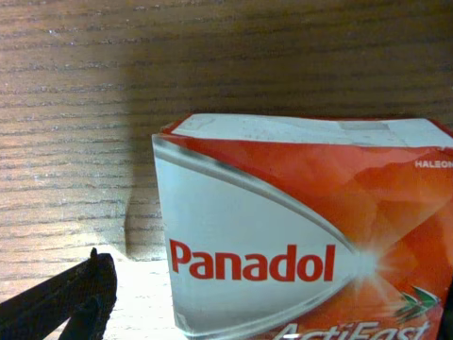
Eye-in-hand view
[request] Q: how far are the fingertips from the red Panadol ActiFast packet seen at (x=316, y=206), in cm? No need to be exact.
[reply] 4
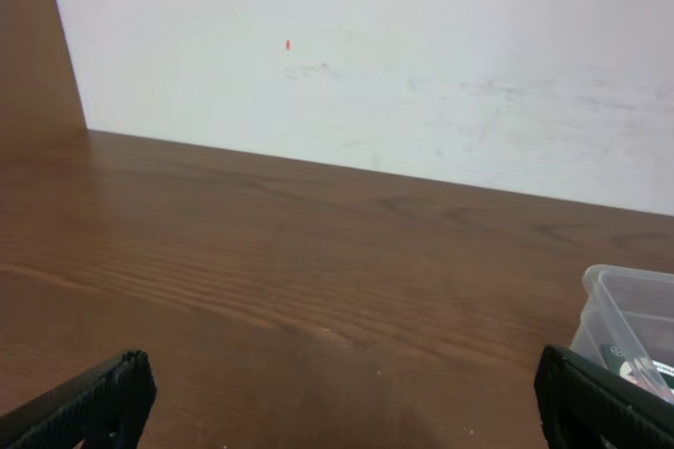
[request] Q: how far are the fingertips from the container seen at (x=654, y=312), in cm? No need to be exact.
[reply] 30
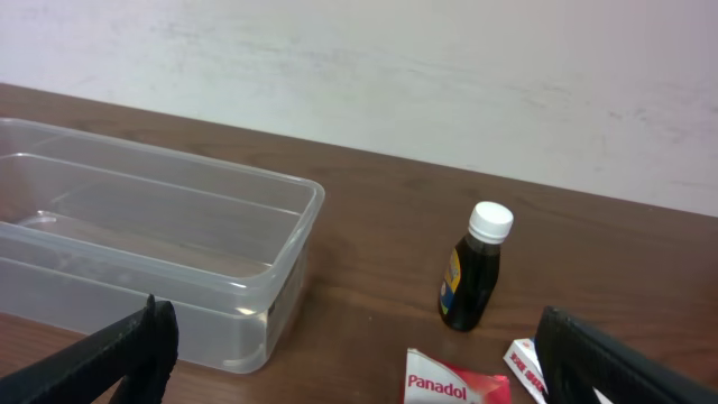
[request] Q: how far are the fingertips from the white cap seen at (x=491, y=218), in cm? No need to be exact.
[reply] 20
